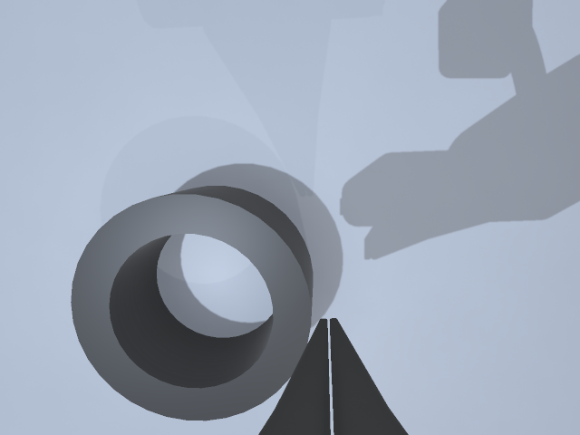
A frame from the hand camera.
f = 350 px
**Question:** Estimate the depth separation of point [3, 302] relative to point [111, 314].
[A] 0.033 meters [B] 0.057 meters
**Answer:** [B]

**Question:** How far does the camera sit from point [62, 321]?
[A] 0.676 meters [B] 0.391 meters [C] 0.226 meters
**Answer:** [C]

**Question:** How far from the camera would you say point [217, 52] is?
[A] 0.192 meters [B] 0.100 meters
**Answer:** [A]

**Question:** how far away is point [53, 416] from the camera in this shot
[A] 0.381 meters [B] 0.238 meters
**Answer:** [B]

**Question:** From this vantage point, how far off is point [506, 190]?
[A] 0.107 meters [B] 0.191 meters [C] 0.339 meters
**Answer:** [B]

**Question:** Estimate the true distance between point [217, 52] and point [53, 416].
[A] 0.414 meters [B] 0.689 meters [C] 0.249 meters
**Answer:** [C]

